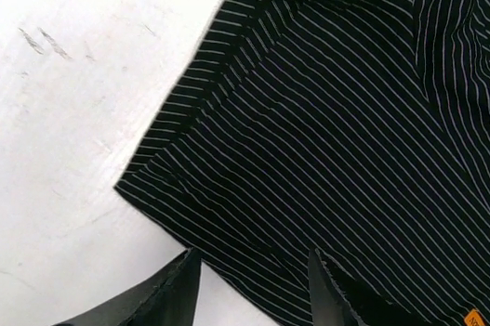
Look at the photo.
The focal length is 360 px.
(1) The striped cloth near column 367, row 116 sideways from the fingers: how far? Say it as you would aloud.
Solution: Right six centimetres.
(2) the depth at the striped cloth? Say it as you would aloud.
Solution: Nineteen centimetres.
